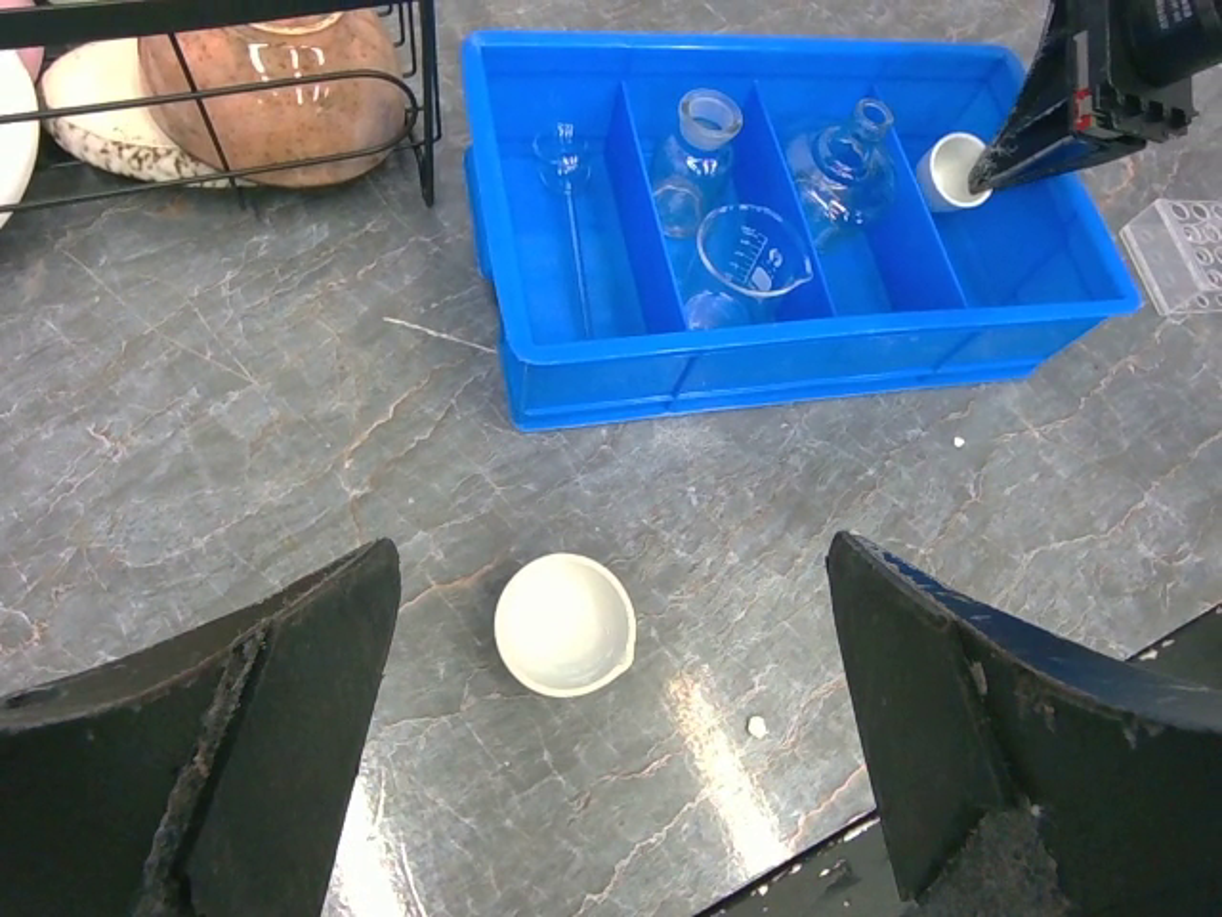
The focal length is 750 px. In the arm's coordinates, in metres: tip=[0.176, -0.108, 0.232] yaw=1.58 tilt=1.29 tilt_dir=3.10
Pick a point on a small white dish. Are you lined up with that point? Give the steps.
Small white dish: at (566, 619)
Where the gripper would land if lowered vertically: (535, 680)
Offset right in the picture ≈ 0.013 m
Offset up in the picture ≈ 0.029 m
Picture right, in the arm's axes = (cos(yaw), sin(yaw)) = (cos(1.58), sin(1.58)) = (-0.009, 1.000)
Picture up, in the arm's axes = (-sin(yaw), cos(yaw)) = (-1.000, -0.009)
Move = offset right * picture right + offset up * picture up = 0.013 * (-0.009, 1.000) + 0.029 * (-1.000, -0.009) = (-0.029, 0.013) m
New position = tip + move = (0.176, -0.108) + (-0.029, 0.013) = (0.147, -0.095) m
Length of the move = sqrt((-0.029)^2 + 0.013^2) = 0.032 m
Lined up (within 0.02 m)? 0.032 >= 0.02, so no
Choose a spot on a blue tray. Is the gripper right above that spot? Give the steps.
Blue tray: at (1012, 281)
Where the gripper would land if lowered vertically: (535, 680)
Offset right in the picture ≈ 0.292 m
Offset up in the picture ≈ 0.249 m
Picture right, in the arm's axes = (cos(yaw), sin(yaw)) = (cos(1.58), sin(1.58)) = (-0.009, 1.000)
Picture up, in the arm's axes = (-sin(yaw), cos(yaw)) = (-1.000, -0.009)
Move = offset right * picture right + offset up * picture up = 0.292 * (-0.009, 1.000) + 0.249 * (-1.000, -0.009) = (-0.252, 0.290) m
New position = tip + move = (0.176, -0.108) + (-0.252, 0.290) = (-0.076, 0.182) m
Length of the move = sqrt((-0.252)^2 + 0.290^2) = 0.384 m
Lined up (within 0.02 m)? 0.384 >= 0.02, so no
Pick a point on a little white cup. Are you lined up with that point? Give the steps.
Little white cup: at (944, 170)
Where the gripper would land if lowered vertically: (535, 680)
Offset right in the picture ≈ 0.232 m
Offset up in the picture ≈ 0.299 m
Picture right, in the arm's axes = (cos(yaw), sin(yaw)) = (cos(1.58), sin(1.58)) = (-0.009, 1.000)
Picture up, in the arm's axes = (-sin(yaw), cos(yaw)) = (-1.000, -0.009)
Move = offset right * picture right + offset up * picture up = 0.232 * (-0.009, 1.000) + 0.299 * (-1.000, -0.009) = (-0.301, 0.229) m
New position = tip + move = (0.176, -0.108) + (-0.301, 0.229) = (-0.125, 0.121) m
Length of the move = sqrt((-0.301)^2 + 0.229^2) = 0.378 m
Lined up (within 0.02 m)? 0.378 >= 0.02, so no
